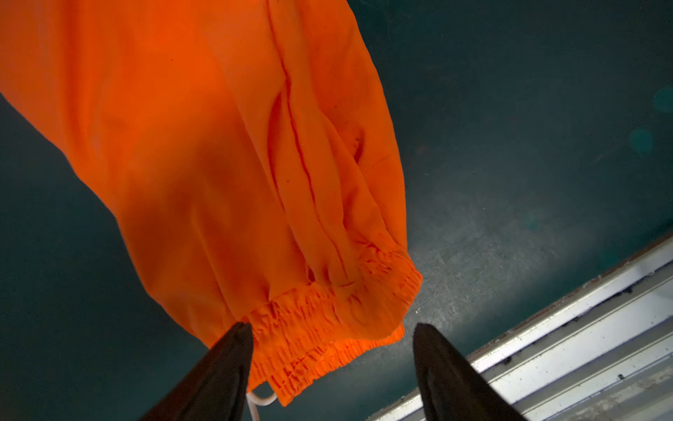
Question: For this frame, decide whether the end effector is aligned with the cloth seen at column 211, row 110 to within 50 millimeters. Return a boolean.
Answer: False

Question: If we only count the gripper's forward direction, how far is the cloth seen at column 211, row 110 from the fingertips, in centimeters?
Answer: 15.8

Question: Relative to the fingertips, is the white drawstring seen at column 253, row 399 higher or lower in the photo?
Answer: Lower

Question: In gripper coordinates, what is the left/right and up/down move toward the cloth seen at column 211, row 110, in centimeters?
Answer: left: 10.8, then up: 6.5

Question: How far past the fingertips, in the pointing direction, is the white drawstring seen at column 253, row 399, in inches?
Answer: 2.3

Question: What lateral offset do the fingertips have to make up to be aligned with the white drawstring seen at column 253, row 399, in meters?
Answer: left: 0.076

